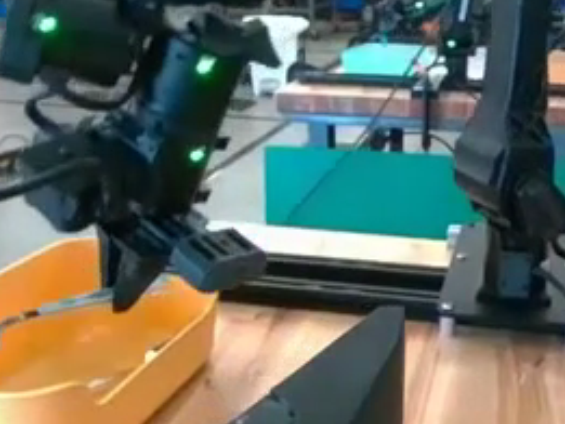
1. is the spot at column 61, row 390 closer than 50 centimeters to the camera
yes
2. what is distance between the spot at column 61, row 390 and the spot at column 271, row 286
Tell me briefly.
About 27 centimeters apart.
3. the depth at the spot at column 226, row 373? Tell me briefly.
Roughly 55 centimeters from the viewpoint.
